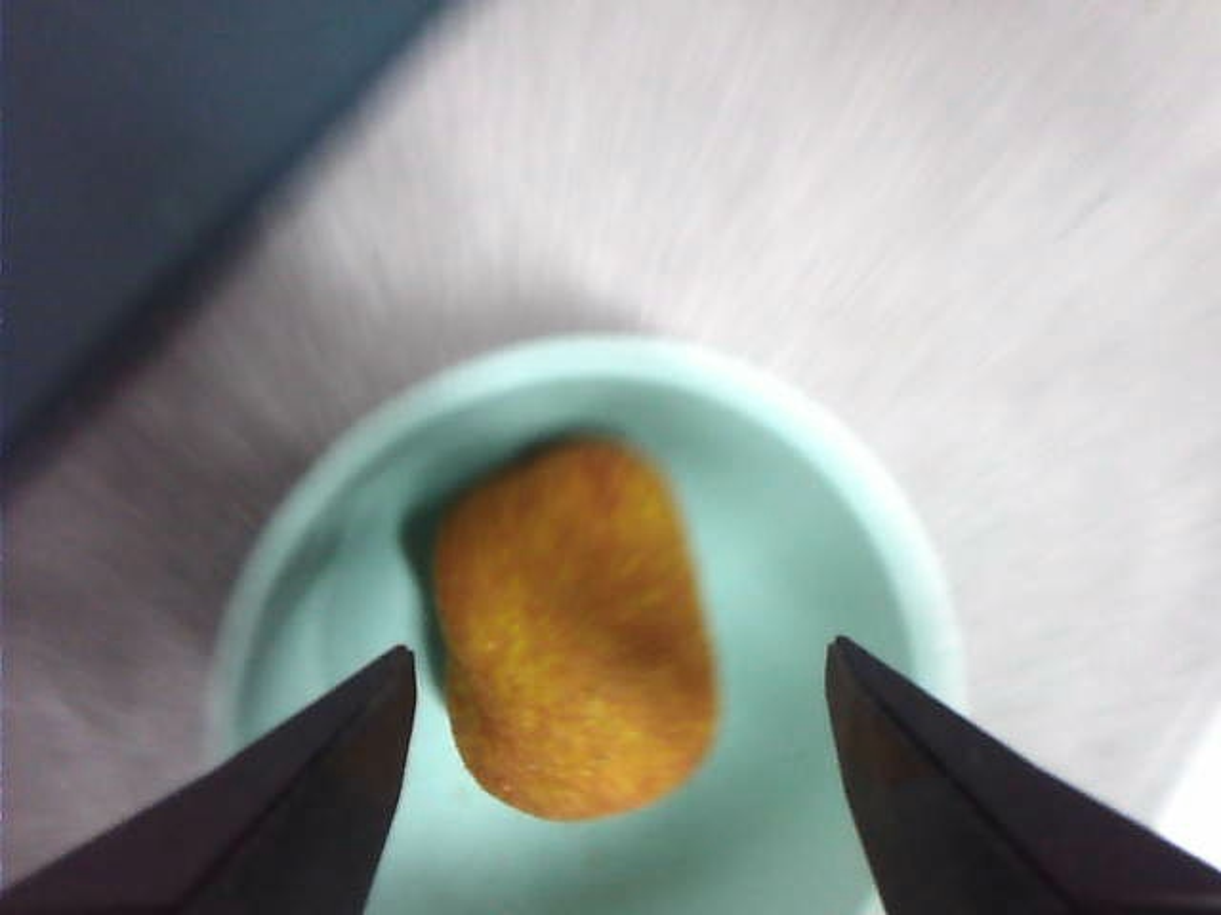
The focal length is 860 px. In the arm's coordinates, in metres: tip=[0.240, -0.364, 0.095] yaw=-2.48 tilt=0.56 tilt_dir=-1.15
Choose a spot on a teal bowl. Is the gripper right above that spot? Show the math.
Teal bowl: pixel (811, 551)
Where the gripper would land: (607, 659)
Error right in the picture ≈ 0.044 m
Error up in the picture ≈ 0.020 m
Picture right, in the arm's axes = (cos(yaw), sin(yaw)) = (cos(-2.48), sin(-2.48)) = (-0.789, -0.614)
Picture up, in the arm's axes = (-sin(yaw), cos(yaw)) = (0.614, -0.789)
Move = error right · picture right + error up · picture up = 0.044 · (-0.789, -0.614) + 0.020 · (0.614, -0.789) = (-0.022, -0.043) m
New position = tip + move = (0.240, -0.364) + (-0.022, -0.043) = (0.218, -0.407) m
Distance to move = √((-0.022)² + (-0.043)²) = 0.048 m
Lined up (within 0.02 m)? 0.048 ≥ 0.02, so no
